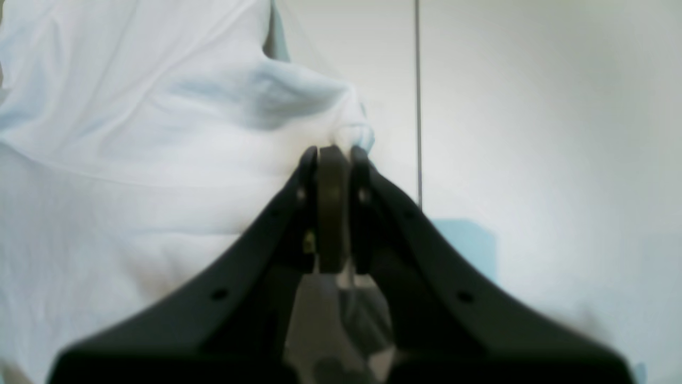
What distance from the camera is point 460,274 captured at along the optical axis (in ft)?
0.206

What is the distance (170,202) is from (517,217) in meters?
0.153

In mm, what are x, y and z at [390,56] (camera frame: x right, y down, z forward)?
(20, -56, 119)

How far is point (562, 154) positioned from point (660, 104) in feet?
0.106

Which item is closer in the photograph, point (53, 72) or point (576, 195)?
point (576, 195)

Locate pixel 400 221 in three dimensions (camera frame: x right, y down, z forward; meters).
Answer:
(0.016, 0.008, 0.079)

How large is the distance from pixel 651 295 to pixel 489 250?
0.161 feet

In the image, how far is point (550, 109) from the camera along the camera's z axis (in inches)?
3.99

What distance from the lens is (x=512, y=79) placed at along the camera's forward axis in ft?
0.345

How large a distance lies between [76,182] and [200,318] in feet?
0.526

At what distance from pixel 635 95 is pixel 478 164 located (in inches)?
2.10

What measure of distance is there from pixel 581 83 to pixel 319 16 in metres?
0.105

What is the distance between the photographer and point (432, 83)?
113 millimetres

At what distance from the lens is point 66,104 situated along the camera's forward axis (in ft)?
0.538

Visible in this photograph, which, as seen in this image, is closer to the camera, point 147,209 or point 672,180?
point 672,180

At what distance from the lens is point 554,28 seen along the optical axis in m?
0.102

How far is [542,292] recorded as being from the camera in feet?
0.328

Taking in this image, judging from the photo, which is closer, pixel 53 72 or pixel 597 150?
pixel 597 150

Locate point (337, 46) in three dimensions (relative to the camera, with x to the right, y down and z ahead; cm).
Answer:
(-0.2, -6.3, 12.6)

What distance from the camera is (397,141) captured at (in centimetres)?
11.7

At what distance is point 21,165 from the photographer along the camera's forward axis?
0.164 metres
